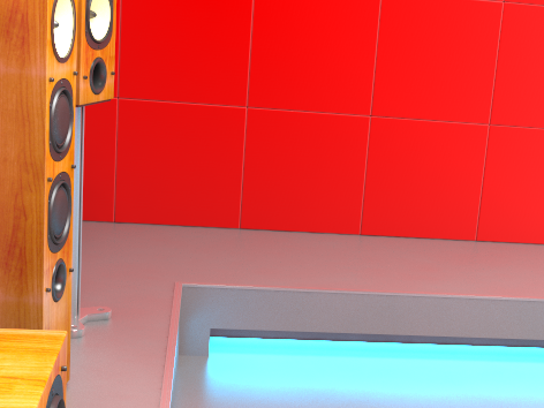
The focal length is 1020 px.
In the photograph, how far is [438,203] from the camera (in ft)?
13.9

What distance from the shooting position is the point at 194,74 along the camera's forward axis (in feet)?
13.4

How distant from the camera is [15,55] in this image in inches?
86.8

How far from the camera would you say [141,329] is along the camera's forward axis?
2.99 meters

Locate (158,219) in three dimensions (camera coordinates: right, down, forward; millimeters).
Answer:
(-453, 64, 4198)

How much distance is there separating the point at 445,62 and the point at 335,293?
3.92 feet

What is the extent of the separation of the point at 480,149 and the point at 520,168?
20cm

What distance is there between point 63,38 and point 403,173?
7.03ft

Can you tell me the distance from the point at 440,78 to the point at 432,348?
3.72 ft

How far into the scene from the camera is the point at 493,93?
4.15 metres

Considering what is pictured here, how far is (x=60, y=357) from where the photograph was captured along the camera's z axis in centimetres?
182

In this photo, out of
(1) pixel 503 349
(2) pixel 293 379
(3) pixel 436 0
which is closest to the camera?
(2) pixel 293 379

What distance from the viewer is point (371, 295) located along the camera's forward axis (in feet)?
11.4

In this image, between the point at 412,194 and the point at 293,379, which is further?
the point at 412,194

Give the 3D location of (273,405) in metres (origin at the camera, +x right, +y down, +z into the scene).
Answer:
(0.01, 0.61, 3.12)

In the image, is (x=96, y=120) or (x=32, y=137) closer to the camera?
(x=32, y=137)

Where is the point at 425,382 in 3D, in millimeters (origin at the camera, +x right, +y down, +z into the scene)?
(512, 595, 3365)

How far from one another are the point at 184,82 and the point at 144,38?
0.73 feet

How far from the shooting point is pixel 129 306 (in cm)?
318

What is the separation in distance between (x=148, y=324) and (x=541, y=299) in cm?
139

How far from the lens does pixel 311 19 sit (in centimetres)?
405

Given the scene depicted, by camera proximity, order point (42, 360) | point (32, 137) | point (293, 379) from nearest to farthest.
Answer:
1. point (42, 360)
2. point (32, 137)
3. point (293, 379)

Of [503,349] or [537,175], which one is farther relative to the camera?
[537,175]
